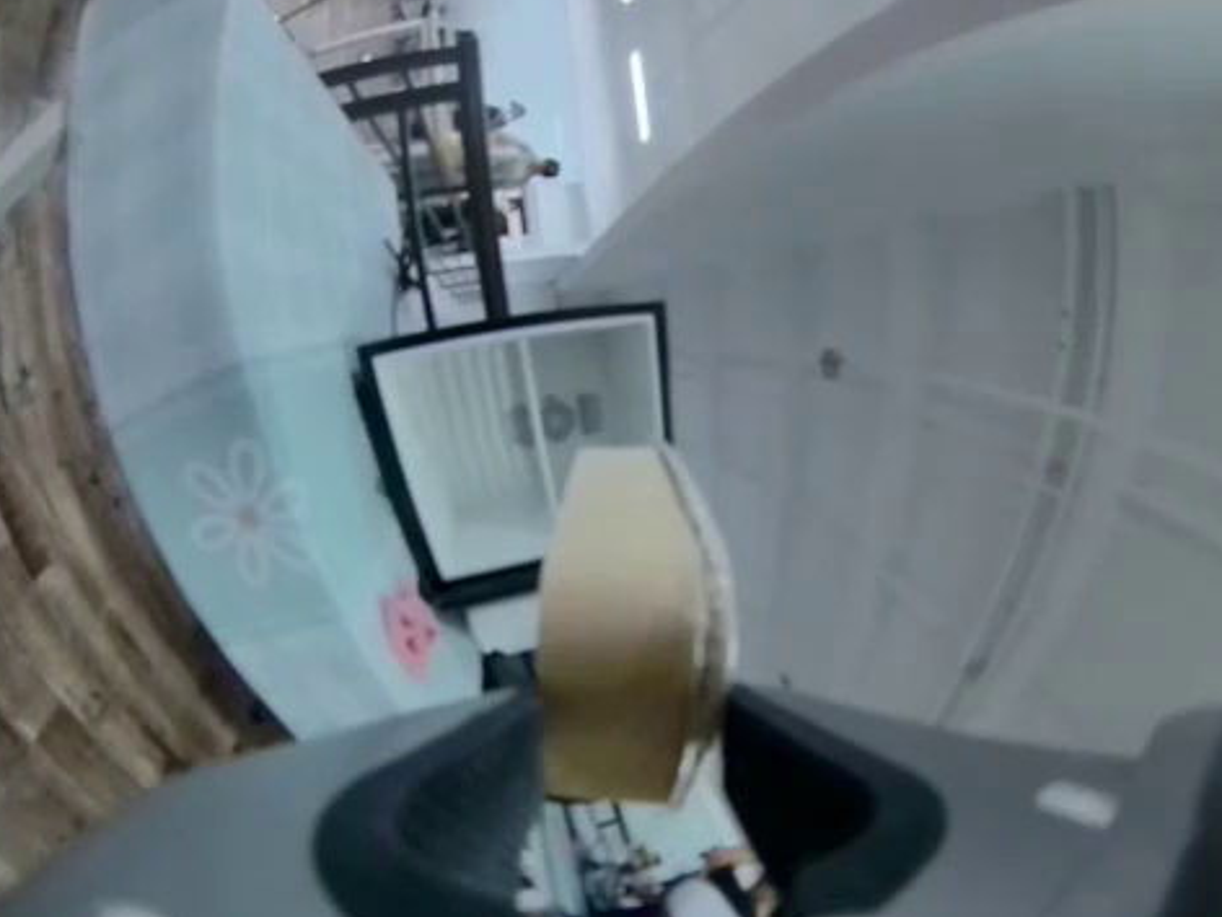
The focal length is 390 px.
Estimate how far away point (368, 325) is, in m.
0.569
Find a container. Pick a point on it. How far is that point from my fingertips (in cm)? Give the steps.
Where the fingertips would meet: pixel (656, 676), depth ≈ 11.0 cm
Container: pixel (627, 625), depth ≈ 9.2 cm
Ahead = object depth − fingertip depth = 9.2 − 11.0 = -1.8 cm
Right of the fingertips ≈ -0.8 cm
Down from the fingertips ≈ -2.2 cm
Straight-line distance = √(ahead² + right² + down²) = √((-1.8)² + (-0.8)² + (-2.2)²) = 3.0 cm
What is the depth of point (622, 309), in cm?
54.7
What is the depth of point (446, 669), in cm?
62.7
